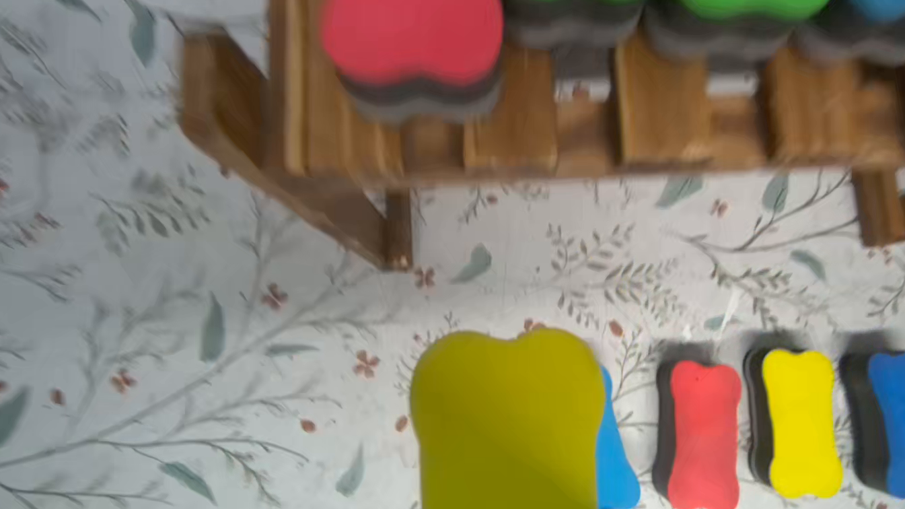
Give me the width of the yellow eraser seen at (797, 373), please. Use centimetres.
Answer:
The true width of the yellow eraser seen at (797, 373) is 3 centimetres.
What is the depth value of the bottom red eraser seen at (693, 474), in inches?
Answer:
The z-distance from the camera to the bottom red eraser seen at (693, 474) is 9 inches.
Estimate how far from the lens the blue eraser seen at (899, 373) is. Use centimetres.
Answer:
The camera is separated from the blue eraser seen at (899, 373) by 24 centimetres.
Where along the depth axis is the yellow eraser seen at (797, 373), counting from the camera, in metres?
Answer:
The camera sees the yellow eraser seen at (797, 373) at a depth of 0.24 metres.
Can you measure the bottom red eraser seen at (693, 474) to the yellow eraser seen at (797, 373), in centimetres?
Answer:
Measured point to point, the bottom red eraser seen at (693, 474) and the yellow eraser seen at (797, 373) are 7 centimetres apart.
